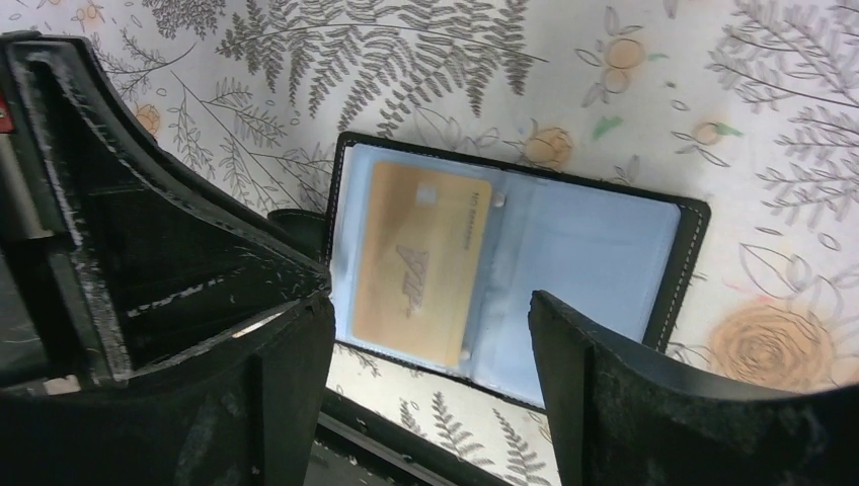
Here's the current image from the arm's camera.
(1) x, y, z in inches of the orange-yellow card relative to the camera (x right, y down, z forward)?
Solution: (-0.1, -0.7, 7.5)
